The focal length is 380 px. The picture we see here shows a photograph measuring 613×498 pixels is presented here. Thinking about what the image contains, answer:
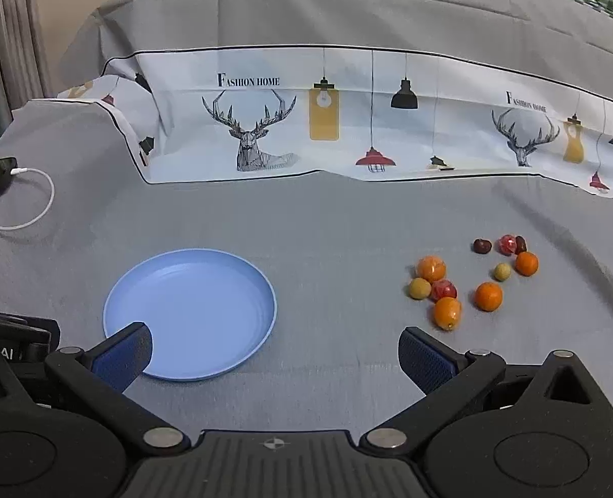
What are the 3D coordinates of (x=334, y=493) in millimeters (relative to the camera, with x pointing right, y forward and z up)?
(5, 46, -35)

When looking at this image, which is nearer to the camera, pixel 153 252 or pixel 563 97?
pixel 153 252

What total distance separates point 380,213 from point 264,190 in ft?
0.644

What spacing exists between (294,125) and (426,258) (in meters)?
0.410

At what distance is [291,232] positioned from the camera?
55.1 centimetres

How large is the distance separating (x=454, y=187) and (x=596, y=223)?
317mm

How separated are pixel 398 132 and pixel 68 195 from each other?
616 mm

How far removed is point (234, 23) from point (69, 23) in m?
0.576

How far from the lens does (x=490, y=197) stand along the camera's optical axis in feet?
2.110

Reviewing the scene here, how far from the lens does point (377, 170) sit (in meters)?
0.703

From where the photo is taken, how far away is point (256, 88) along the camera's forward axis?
0.707 meters

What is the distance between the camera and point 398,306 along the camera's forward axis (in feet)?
1.471

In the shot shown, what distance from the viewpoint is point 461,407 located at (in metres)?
0.067

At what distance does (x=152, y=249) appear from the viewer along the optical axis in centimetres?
49.8

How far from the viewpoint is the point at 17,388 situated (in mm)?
59

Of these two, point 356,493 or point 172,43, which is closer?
point 356,493

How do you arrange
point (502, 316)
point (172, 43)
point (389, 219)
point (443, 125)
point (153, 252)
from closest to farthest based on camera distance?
point (502, 316)
point (153, 252)
point (389, 219)
point (172, 43)
point (443, 125)

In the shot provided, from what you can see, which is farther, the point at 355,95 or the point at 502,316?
the point at 355,95

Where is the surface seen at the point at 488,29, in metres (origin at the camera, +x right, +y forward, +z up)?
(0.388, 0.626, 0.448)

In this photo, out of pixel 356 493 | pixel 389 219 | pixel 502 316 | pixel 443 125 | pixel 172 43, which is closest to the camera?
pixel 356 493

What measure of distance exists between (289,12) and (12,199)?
59.0 cm

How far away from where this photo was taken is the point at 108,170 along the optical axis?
0.527 metres

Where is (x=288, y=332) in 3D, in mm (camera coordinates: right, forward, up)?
(-19, 410, -92)
